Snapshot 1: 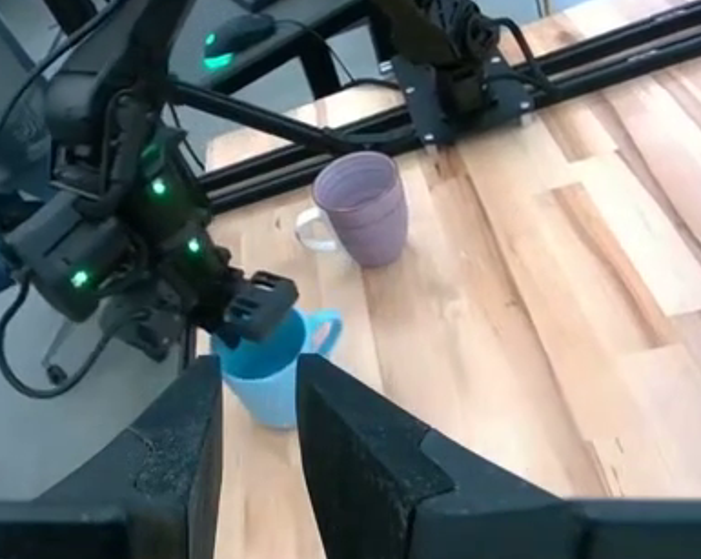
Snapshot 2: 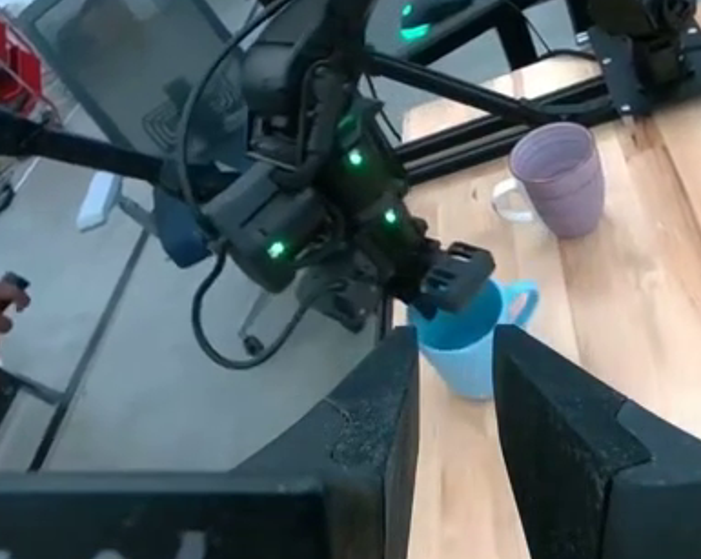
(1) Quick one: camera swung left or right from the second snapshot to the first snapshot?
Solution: right
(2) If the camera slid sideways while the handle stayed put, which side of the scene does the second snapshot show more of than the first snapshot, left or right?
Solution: left
